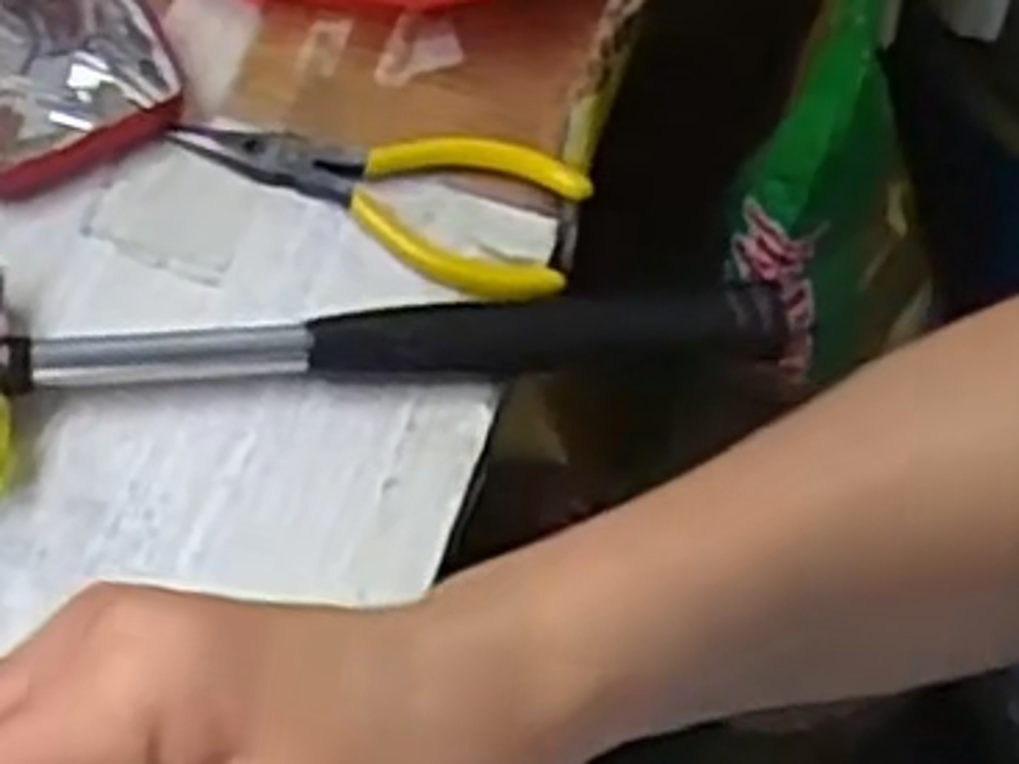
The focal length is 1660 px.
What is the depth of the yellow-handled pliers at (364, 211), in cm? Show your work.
Edge pixels: (167, 137), (582, 206)
Actual size across the view: about 12.4 cm
Size in pixels = sqrt((582 - 167)^2 + (206 - 137)^2) = 421 px
Distance from the camera = focal length * actual size / size in pixels = 1660 * 12.4 / 421 = 48.9 cm
